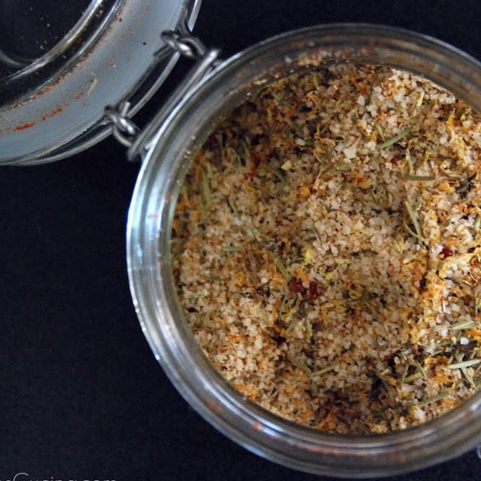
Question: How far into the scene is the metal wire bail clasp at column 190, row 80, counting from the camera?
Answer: It's 24.3 centimetres away.

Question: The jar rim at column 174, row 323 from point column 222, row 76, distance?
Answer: My estimate is 5.4 centimetres.

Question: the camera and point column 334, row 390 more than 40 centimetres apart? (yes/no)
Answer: no

